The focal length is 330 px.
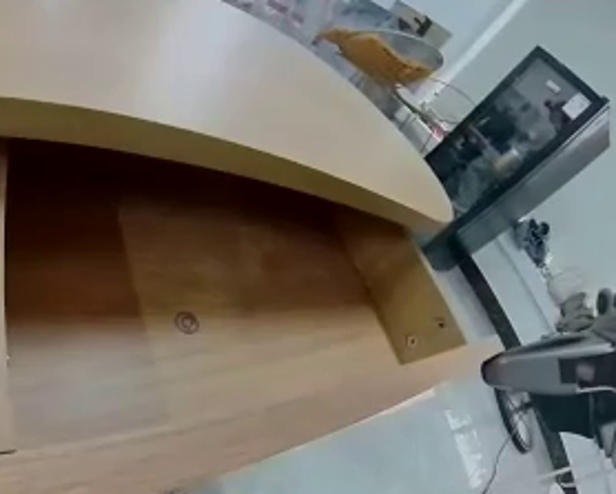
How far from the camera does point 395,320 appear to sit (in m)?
0.378

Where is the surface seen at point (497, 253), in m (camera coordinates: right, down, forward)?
(1.185, 0.006, 2.131)

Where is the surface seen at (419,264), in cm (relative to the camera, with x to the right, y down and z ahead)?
(12.0, 1.7, 37.4)

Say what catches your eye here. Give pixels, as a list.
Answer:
- drawer (167, 282)

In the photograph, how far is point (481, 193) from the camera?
152.0cm

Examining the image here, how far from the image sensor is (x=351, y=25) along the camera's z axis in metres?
2.250

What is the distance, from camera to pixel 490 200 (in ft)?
4.909

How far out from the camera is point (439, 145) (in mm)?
1675

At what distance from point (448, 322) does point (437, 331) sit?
1.5 centimetres

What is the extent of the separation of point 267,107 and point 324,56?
8.364 feet

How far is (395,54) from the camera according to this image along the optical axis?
1723 millimetres

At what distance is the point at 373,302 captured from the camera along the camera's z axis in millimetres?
392

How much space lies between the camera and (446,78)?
255.8cm
